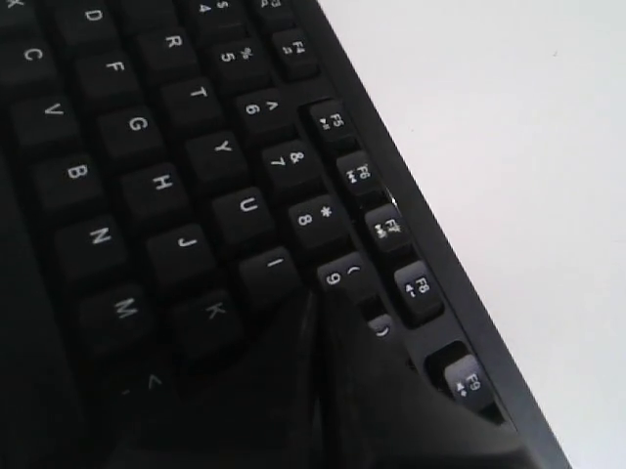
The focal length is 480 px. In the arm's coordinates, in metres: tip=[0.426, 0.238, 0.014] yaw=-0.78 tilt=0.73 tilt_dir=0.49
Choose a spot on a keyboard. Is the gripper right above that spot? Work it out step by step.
Keyboard: at (202, 166)
Going straight down, the gripper lands at: (311, 352)
Offset right in the image ≈ -0.032 m
Offset up in the image ≈ 0.049 m
Image right, in the arm's axes = (cos(yaw), sin(yaw)) = (cos(-0.78), sin(-0.78)) = (0.711, -0.703)
Image up, in the arm's axes = (-sin(yaw), cos(yaw)) = (0.703, 0.711)
Move = offset right · image right + offset up · image up = -0.032 · (0.711, -0.703) + 0.049 · (0.703, 0.711) = (0.012, 0.057) m
New position = tip + move = (0.426, 0.238) + (0.012, 0.057) = (0.438, 0.295) m
Length of the move = √(0.012² + 0.057²) = 0.058 m
Lined up (within 0.02 m)? 0.058 ≥ 0.02, so no
